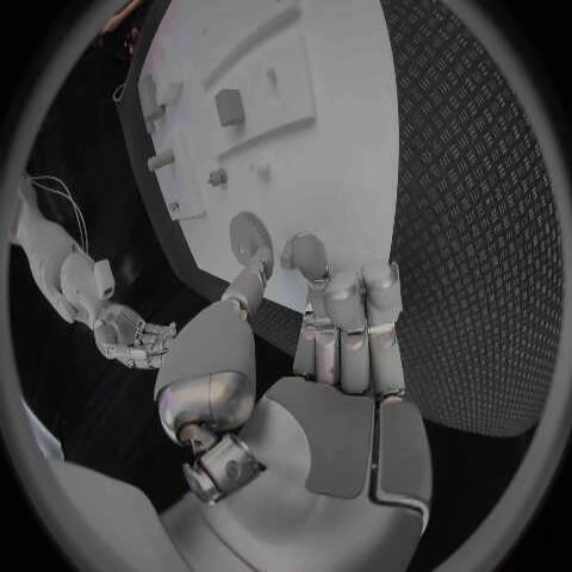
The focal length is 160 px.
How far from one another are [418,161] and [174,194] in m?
0.315

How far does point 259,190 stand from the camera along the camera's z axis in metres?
0.142

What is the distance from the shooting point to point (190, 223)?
0.864 feet

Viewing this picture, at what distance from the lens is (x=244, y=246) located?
17.0 cm

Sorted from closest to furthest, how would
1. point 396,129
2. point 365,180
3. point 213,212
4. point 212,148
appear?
1. point 396,129
2. point 365,180
3. point 212,148
4. point 213,212

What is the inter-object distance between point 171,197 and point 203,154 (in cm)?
13.5

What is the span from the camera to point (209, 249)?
0.884ft

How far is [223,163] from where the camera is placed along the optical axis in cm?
14.6

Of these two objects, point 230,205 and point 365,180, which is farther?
point 230,205

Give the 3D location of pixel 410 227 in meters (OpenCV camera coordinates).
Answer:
(0.083, -0.033, 0.091)

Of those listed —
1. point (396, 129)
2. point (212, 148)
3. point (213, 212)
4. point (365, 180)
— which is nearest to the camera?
point (396, 129)

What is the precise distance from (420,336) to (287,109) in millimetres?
188

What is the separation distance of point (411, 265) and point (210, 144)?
0.212 m

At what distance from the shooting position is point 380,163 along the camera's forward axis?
0.081 m

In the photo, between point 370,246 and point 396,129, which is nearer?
point 396,129

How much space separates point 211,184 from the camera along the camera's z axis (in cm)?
14.6

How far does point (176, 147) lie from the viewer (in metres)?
0.157

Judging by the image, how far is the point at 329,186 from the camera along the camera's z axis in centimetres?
10.7

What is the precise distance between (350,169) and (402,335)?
13.1cm

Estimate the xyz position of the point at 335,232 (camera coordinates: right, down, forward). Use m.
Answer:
(0.037, -0.034, 0.124)

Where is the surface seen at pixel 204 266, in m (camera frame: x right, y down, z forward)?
(-0.186, -0.035, 0.330)

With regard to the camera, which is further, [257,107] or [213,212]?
[213,212]

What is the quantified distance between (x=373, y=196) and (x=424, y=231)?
42mm
